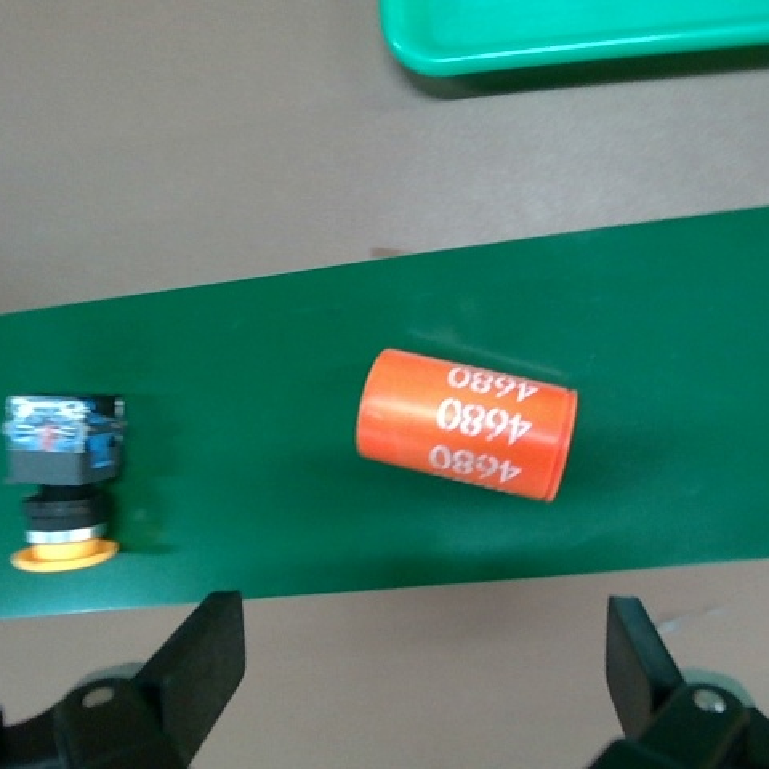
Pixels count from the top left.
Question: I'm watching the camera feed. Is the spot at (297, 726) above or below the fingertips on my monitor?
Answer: Below

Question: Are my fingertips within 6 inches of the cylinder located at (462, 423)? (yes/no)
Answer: Yes

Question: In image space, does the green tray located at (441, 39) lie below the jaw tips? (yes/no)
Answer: No

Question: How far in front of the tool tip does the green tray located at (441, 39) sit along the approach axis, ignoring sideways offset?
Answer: 7.2 inches

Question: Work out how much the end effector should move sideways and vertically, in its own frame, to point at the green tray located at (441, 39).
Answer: 0.1 inches left, 8.7 inches up

